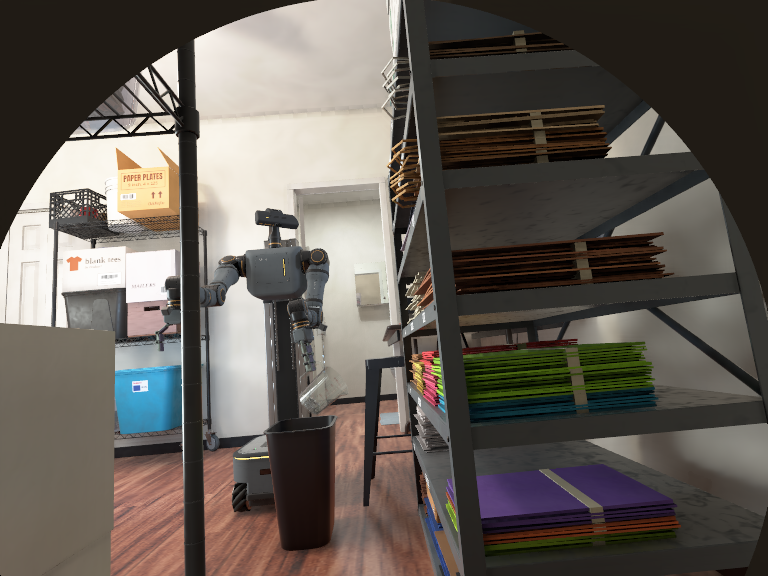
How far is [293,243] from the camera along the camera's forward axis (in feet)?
7.377

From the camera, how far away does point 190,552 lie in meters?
0.549

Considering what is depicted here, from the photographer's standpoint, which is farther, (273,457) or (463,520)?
(273,457)

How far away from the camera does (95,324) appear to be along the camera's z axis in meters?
2.955

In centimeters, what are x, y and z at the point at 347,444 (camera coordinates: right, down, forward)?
(-25.9, 111.3, 302.3)

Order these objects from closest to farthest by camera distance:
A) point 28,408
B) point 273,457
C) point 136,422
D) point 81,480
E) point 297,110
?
point 28,408 < point 81,480 < point 273,457 < point 136,422 < point 297,110

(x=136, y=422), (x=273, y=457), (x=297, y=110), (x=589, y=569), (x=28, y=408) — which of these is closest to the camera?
(x=28, y=408)

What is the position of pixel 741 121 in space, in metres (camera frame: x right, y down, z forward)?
(0.013, -0.006, 0.016)

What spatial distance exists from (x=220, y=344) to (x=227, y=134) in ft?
5.873

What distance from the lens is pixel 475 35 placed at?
0.879m

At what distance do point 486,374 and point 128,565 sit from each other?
1.505 m

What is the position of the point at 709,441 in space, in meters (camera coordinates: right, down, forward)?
(0.835, 0.394, 1.091)

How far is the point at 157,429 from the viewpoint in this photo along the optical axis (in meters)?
2.773

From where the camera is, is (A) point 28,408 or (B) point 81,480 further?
(B) point 81,480

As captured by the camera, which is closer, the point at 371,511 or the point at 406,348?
the point at 406,348

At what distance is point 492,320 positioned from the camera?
1.287m

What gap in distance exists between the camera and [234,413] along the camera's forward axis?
10.864 feet

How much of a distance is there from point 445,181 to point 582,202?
0.357m

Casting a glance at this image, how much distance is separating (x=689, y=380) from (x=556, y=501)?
766mm

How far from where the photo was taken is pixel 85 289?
2.995 metres

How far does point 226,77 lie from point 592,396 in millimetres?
3399

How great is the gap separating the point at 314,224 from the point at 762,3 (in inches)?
236.04

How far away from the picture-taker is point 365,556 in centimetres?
133.5
